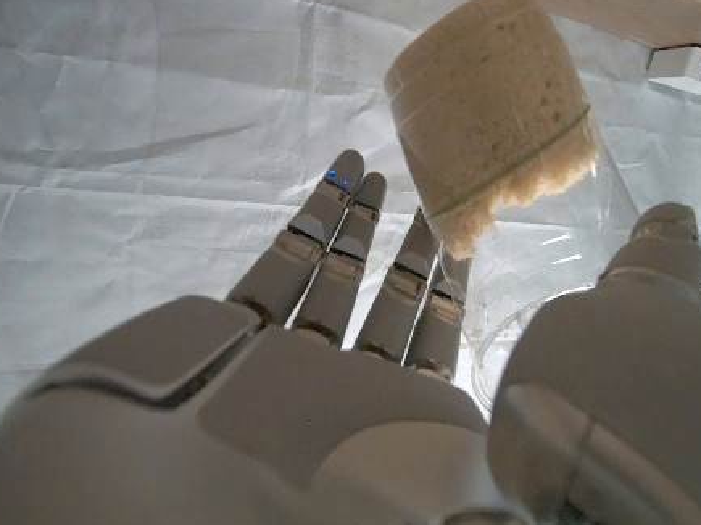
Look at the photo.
Distance from camera: which is greater, point (653, 44) or the spot located at (493, 110)?
point (653, 44)

What is the distance between the camera and point (194, 8)?
459 millimeters

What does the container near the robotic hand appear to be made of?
Clear plastic or glass

What's the length of the vector from the spot located at (493, 110) to point (629, 137)?
748 millimeters

camera distance: point (97, 168) less than point (629, 137)? True or false?
true

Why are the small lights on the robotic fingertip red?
The small lights visible on the fingertip are blue, not red.

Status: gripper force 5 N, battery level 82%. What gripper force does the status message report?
5 N

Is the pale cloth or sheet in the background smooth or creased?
It is creased.

